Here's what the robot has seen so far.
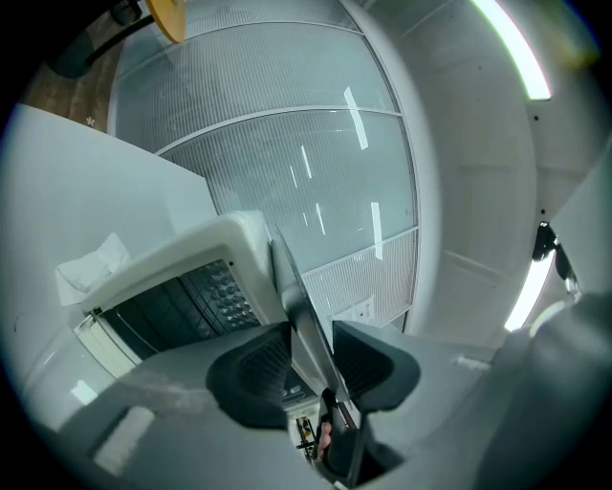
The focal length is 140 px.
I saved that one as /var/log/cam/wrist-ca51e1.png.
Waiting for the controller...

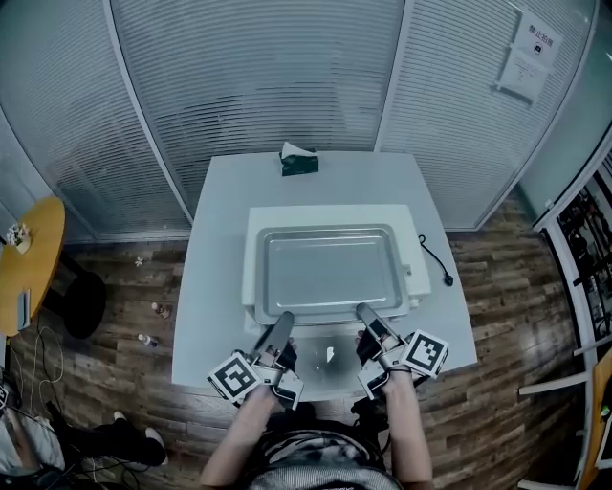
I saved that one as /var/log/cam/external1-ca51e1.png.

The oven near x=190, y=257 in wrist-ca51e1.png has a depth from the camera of 8.7 cm.
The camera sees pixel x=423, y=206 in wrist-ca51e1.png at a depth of 122.2 cm.
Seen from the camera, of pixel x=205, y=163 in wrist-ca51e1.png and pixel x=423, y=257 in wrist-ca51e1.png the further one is pixel x=423, y=257 in wrist-ca51e1.png.
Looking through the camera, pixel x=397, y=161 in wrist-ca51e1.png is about 101.1 cm away.
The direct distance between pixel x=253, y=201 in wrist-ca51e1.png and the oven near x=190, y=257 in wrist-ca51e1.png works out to 81.1 cm.
